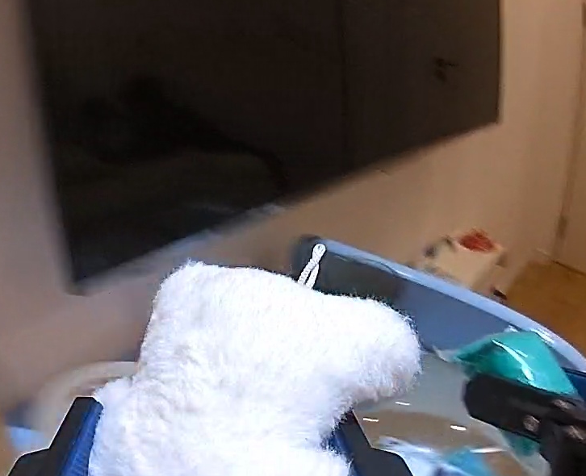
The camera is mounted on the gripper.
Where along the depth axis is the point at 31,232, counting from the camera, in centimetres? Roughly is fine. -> 41 cm
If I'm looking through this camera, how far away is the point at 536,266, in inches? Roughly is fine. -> 108 in
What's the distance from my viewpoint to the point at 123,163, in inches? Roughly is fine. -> 14 in
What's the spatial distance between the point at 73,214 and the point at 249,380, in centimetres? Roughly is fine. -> 28 cm
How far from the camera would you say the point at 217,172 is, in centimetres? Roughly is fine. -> 44 cm
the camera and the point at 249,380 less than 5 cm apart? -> no
